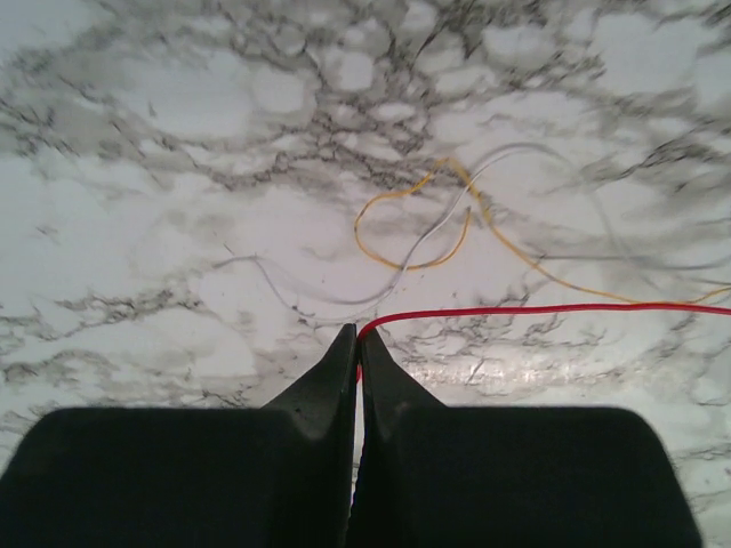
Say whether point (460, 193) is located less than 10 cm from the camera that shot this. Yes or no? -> no
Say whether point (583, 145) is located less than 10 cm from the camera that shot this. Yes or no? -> no
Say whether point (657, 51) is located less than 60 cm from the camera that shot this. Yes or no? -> yes
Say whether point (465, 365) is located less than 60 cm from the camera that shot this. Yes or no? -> yes
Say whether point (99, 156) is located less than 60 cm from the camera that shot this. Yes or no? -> yes
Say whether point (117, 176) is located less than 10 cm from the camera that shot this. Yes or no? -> no
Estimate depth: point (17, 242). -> 28.8 cm
